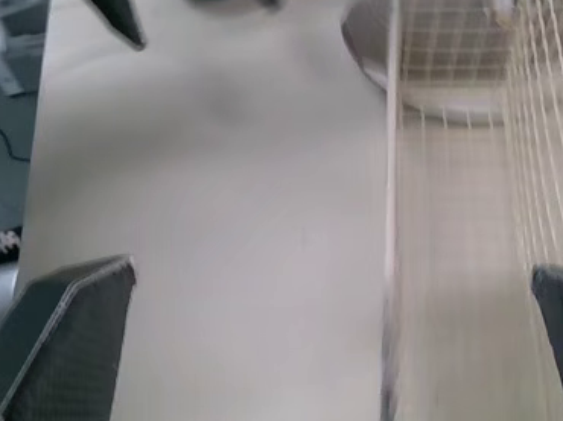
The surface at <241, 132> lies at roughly 0.35 meters from the camera.
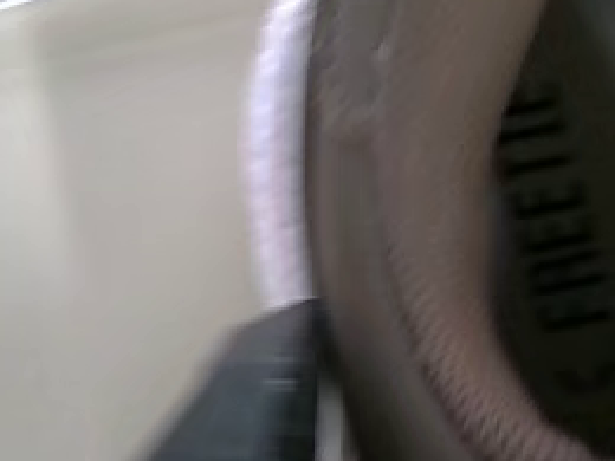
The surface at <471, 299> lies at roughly 0.08 meters from the camera.
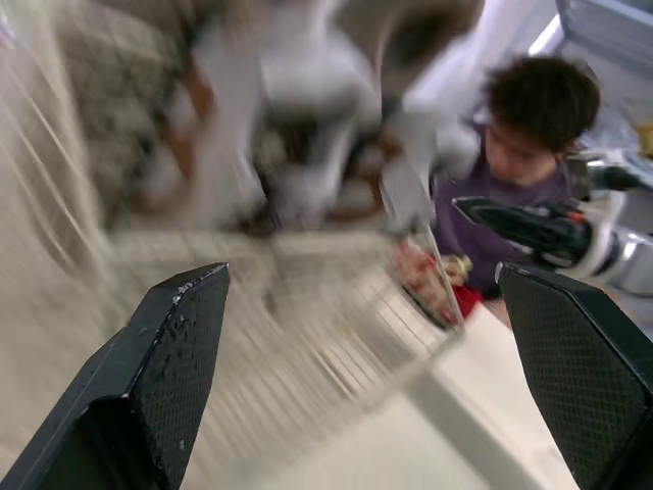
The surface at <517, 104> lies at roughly 0.83 meters from the camera.
